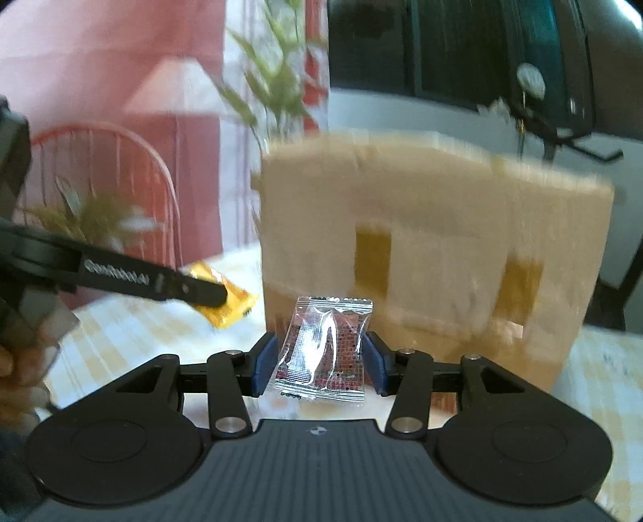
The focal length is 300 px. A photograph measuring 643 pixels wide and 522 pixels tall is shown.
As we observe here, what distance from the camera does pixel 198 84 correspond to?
492mm

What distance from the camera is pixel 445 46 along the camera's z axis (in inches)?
46.21

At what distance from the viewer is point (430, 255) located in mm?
196

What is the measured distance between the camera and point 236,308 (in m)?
0.243

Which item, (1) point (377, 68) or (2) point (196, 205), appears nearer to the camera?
(2) point (196, 205)

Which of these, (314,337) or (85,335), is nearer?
(314,337)

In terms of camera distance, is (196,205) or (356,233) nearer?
(356,233)

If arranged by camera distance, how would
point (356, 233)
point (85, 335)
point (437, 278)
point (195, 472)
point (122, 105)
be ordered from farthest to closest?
point (122, 105), point (85, 335), point (356, 233), point (437, 278), point (195, 472)

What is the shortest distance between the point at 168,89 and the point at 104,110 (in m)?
0.135

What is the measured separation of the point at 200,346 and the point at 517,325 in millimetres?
325

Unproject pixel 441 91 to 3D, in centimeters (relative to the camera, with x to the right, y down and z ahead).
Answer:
(61.6, -88.4, 124.5)

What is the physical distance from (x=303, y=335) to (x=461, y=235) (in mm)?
118

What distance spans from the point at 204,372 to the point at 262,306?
0.344 meters

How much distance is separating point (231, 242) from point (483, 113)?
1.424 meters

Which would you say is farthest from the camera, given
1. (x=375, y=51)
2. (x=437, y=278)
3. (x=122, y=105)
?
(x=375, y=51)

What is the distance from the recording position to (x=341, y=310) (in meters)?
0.168

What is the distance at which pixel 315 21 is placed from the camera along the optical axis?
2.181ft

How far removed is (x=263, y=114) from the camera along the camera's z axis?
649 mm

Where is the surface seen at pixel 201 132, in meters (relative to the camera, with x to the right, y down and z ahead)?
(-0.240, -0.273, 0.537)

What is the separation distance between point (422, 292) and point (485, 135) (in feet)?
4.803

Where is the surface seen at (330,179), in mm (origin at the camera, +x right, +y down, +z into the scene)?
(8, -65, 220)

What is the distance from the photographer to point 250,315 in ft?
1.323

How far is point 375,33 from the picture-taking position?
111.2cm
